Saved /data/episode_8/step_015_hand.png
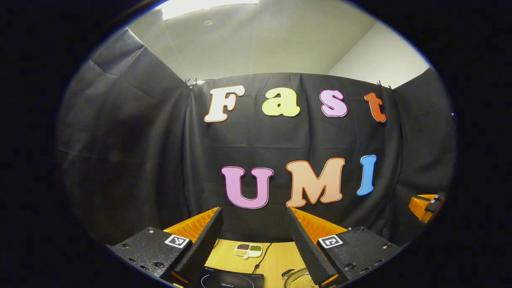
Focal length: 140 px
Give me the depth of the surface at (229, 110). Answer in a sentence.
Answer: The depth is 0.917 m.
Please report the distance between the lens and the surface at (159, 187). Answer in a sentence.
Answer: Its depth is about 0.610 m.
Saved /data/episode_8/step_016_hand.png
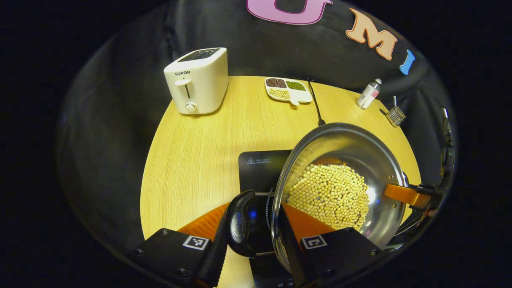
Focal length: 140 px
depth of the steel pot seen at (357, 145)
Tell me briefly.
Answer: Around 0.089 m.
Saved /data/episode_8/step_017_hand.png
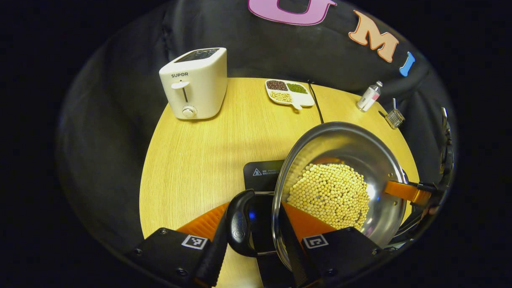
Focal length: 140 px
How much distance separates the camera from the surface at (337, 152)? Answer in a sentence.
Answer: I'd say 0.099 m.
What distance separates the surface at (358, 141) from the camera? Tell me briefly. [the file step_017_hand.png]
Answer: Roughly 0.086 m.
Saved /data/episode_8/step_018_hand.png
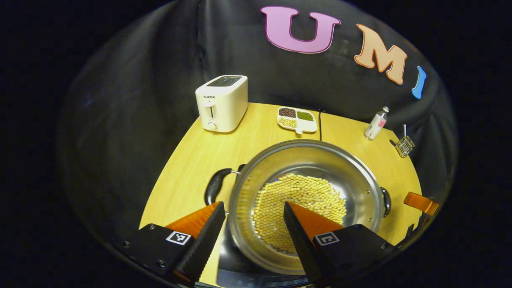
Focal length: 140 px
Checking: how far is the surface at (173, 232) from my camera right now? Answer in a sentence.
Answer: The surface at (173, 232) sits about 0.061 m away.
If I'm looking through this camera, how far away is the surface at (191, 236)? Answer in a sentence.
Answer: I'd say 0.062 m.
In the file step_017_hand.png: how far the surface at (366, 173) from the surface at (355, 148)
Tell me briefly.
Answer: approx 0.035 m
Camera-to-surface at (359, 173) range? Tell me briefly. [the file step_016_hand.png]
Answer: 0.097 m from the camera.
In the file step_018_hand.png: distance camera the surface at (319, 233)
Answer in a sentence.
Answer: The surface at (319, 233) sits about 0.073 m away.
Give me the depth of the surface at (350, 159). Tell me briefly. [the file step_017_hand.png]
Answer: Roughly 0.100 m.
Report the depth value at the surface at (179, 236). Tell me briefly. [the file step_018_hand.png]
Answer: Depth: 0.058 m.
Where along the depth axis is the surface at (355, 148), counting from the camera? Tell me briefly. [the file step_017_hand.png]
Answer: About 0.092 m from the camera.
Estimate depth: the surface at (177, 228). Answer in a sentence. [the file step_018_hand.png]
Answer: It's 0.074 m away.
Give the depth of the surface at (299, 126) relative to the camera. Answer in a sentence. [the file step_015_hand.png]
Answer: It's 0.805 m away.
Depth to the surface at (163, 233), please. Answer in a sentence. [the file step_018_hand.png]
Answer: It's 0.055 m away.
